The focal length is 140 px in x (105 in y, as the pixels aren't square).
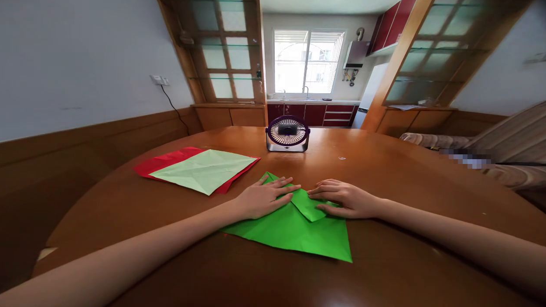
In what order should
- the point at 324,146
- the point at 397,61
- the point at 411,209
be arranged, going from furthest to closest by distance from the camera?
the point at 397,61
the point at 324,146
the point at 411,209

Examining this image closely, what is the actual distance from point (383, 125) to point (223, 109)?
2010mm

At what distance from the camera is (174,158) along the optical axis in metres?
0.493

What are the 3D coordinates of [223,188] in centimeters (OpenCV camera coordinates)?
(-11.8, 11.1, 34.4)

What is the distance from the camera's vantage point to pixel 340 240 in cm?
20.3

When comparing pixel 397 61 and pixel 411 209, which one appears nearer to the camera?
pixel 411 209

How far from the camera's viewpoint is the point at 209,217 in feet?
0.734

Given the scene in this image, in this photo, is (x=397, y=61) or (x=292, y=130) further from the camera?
(x=397, y=61)

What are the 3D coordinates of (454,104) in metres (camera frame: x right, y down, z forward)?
(2.275, -0.812, 1.573)

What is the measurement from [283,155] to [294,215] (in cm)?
29.3

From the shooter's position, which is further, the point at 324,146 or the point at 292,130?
the point at 324,146

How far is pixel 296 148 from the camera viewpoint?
0.562m

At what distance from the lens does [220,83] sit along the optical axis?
1.975 metres

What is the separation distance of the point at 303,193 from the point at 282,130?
0.313 meters

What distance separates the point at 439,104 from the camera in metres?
1.689

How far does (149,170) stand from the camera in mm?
429

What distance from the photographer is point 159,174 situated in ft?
1.349

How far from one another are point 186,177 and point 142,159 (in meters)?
0.200

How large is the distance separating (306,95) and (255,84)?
6.095ft

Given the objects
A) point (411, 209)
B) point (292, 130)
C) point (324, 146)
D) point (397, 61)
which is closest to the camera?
point (411, 209)

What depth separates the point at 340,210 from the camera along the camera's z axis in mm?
239

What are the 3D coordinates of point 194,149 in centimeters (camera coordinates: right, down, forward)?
(-30.0, -2.0, 56.2)

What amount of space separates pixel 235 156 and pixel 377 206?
1.427 feet
